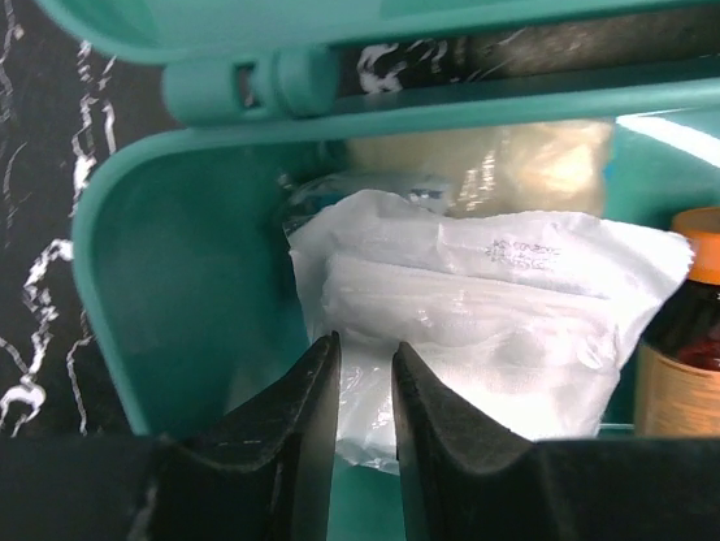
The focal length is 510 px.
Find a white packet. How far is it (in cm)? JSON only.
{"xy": [528, 307], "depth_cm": 13.9}
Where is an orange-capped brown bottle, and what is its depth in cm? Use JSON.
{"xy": [712, 372], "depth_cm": 15.4}
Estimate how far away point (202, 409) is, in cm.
11.1
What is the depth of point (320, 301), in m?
0.15
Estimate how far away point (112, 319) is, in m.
0.08
